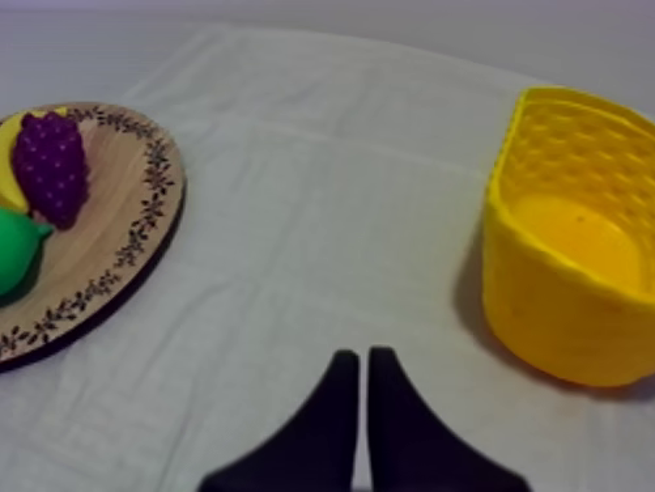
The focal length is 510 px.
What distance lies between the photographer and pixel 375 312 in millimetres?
326

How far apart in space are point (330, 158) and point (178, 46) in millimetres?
287

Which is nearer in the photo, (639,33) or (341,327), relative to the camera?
(341,327)

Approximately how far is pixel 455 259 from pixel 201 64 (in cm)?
36.5

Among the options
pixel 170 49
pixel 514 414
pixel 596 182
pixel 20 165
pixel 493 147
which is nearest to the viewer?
pixel 514 414

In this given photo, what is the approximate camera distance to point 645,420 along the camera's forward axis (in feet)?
0.899

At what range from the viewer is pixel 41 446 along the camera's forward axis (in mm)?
238

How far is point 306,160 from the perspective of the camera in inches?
16.89

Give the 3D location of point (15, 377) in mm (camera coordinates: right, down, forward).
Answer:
(-196, 80, 265)

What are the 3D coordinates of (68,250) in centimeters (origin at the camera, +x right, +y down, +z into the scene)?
(-18.7, 0.3, 33.3)

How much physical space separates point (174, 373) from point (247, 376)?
0.044 metres

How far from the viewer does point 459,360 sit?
0.303 metres

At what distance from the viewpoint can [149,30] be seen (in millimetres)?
602

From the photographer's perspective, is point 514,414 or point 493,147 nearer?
point 514,414

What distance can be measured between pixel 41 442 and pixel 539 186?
42.0cm

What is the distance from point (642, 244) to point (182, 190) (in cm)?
38.4

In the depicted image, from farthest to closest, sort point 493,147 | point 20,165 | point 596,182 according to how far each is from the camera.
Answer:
point 493,147 > point 596,182 > point 20,165

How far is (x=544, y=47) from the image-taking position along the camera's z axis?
545 millimetres

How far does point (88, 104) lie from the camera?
0.455 m

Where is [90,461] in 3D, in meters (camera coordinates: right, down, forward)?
(-0.132, 0.115, 0.238)

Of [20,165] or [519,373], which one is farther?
[20,165]

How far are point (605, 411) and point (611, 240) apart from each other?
17.3 centimetres

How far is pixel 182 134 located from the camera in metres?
0.443
